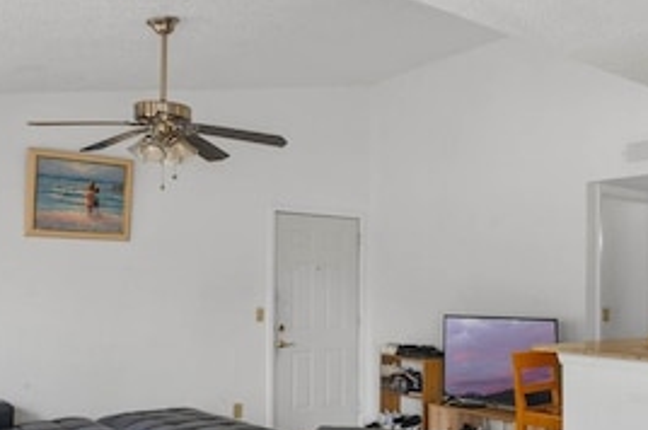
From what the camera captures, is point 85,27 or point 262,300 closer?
point 85,27

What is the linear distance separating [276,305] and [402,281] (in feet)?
3.62

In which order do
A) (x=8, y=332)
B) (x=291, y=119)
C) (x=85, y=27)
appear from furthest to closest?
(x=291, y=119) → (x=8, y=332) → (x=85, y=27)

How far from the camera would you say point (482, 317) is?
17.4 ft

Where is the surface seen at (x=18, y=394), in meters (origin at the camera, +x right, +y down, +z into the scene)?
(-2.03, 1.24, 5.18)

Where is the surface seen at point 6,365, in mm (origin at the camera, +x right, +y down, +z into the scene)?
(-2098, 1040, 5168)

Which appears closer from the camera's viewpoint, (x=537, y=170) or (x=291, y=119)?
(x=537, y=170)

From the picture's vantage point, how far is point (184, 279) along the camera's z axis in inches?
231

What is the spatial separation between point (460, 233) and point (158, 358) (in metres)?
2.56

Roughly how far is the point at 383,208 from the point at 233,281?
152 centimetres

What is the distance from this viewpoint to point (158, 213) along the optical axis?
581 cm

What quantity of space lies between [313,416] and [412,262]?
1.61 m

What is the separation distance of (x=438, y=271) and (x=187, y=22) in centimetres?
293

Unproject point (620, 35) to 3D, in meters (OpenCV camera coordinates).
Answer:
(1.16, -0.70, 2.76)

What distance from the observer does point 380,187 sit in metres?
6.67

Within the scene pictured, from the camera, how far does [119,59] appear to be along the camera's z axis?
15.2 feet

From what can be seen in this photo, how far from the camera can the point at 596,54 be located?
118 inches

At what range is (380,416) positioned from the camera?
6200 mm

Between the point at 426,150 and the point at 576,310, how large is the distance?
2.02m

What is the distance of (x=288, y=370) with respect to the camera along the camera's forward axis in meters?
6.24

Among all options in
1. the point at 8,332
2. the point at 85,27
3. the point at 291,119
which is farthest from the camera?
the point at 291,119

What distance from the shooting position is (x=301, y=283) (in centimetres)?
639
